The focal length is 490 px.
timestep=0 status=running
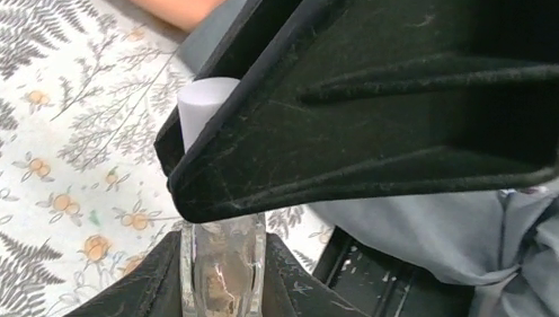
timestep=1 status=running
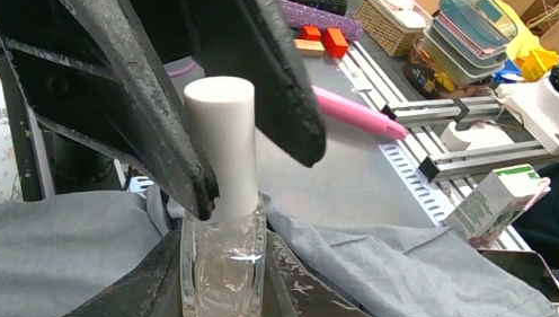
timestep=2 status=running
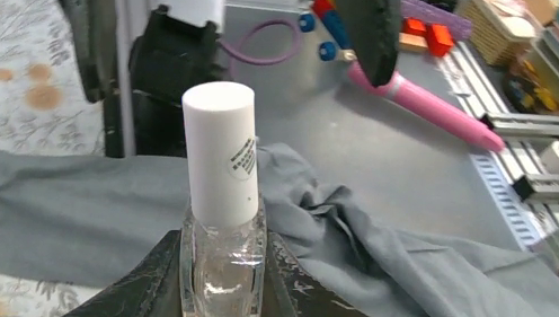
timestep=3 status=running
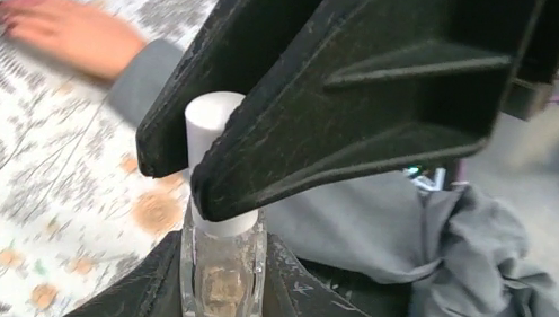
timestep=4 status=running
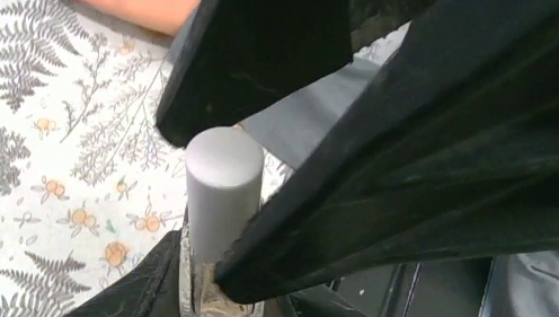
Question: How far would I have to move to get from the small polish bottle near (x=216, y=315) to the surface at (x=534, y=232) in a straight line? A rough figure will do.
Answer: approximately 7 centimetres

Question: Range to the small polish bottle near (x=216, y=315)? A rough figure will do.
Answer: approximately 11 centimetres

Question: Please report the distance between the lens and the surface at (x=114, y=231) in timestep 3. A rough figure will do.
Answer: approximately 40 centimetres

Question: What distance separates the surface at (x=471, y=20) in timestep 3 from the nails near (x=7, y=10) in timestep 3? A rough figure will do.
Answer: approximately 47 centimetres

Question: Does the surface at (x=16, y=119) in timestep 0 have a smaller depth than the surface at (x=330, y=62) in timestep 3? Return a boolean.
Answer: false

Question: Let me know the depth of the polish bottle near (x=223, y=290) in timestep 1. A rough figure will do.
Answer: approximately 12 centimetres

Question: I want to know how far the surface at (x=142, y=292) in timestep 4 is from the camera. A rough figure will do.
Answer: approximately 9 centimetres

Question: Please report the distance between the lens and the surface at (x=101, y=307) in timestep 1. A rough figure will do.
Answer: approximately 8 centimetres

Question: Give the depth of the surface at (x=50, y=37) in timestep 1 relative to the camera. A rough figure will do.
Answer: approximately 12 centimetres

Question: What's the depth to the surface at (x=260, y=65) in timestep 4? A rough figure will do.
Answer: approximately 11 centimetres

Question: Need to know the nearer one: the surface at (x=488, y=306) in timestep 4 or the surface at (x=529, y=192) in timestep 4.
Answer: the surface at (x=529, y=192) in timestep 4

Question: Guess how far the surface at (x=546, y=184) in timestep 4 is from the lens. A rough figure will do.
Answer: approximately 9 centimetres

